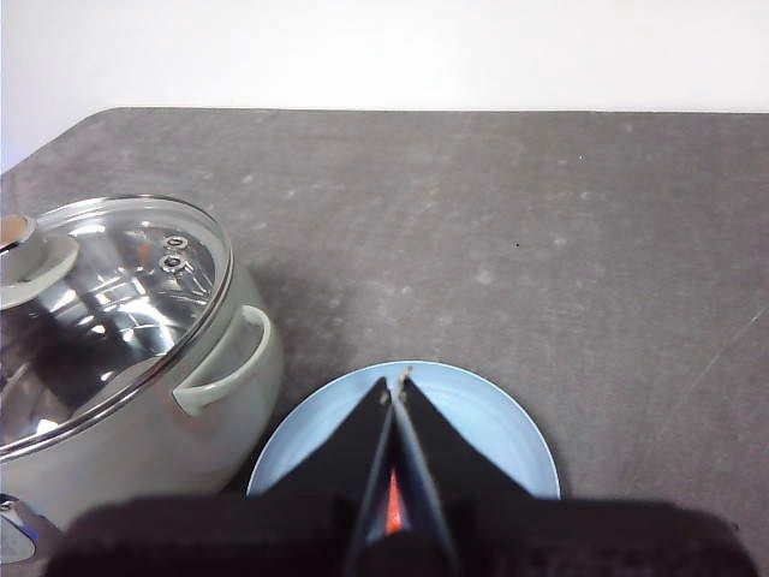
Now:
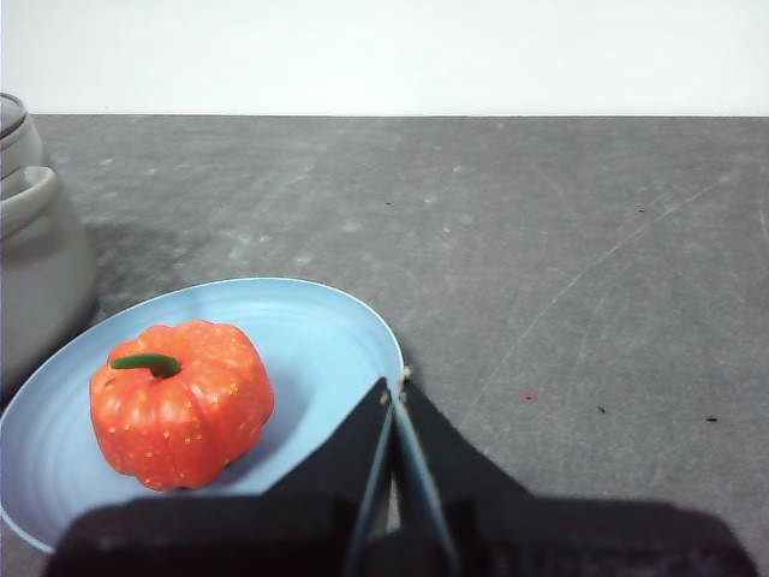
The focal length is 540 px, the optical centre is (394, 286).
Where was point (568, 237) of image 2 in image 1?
[706, 302]
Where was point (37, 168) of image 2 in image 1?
[254, 311]
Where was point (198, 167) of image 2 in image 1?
[332, 189]
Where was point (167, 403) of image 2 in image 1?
hidden
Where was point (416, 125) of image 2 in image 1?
[537, 125]
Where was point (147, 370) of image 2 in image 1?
hidden
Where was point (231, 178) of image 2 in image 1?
[364, 205]
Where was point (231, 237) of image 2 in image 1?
[376, 286]
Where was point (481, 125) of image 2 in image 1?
[607, 126]
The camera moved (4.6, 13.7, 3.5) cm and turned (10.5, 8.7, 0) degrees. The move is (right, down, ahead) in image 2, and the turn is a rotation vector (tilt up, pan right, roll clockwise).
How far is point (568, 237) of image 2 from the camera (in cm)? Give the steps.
Match in image 1: (706, 302)
Lens distortion: small
Corrected for the turn = (706, 302) rotated by (-10.5, -8.7, 0) degrees = (610, 398)
Parallax in y = 398 - 237 = 161 px
Pixels from centre = 398 - 286 = 112 px
Depth = (focal length * move down - pixels from centre * move ahead) / parallax = (540 * 13.7 - 112 * 3.5) / 161 = (7398 - 392) / 161 = 7006 / 161 = 43.5 cm
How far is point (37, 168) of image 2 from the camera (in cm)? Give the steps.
Match in image 1: (254, 311)
Lens distortion: small
Corrected for the turn = (254, 311) rotated by (-10.5, -8.7, 0) degrees = (157, 417)
Parallax in y = 417 - 168 = 249 px
Pixels from centre = 417 - 286 = 131 px
Depth = (focal length * move down - pixels from centre * move ahead) / parallax = (540 * 13.7 - 131 * 3.5) / 249 = (7398 - 458.5) / 249 = 6939.5 / 249 = 27.9 cm
